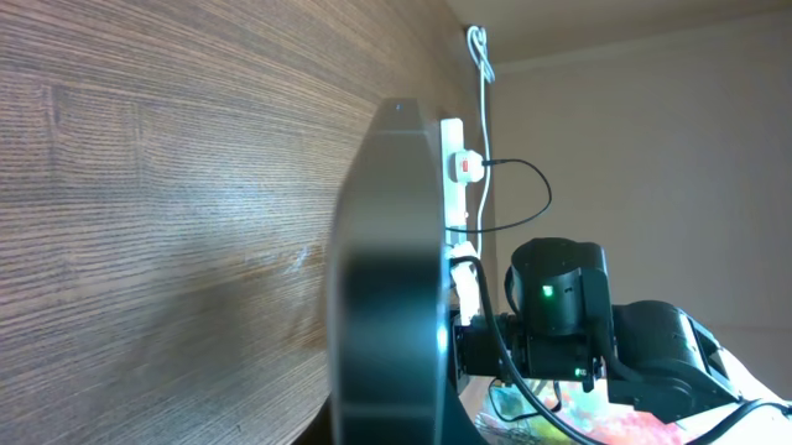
Going by the hand-eye camera, the hand must shift toward the phone near <390, 284> up.
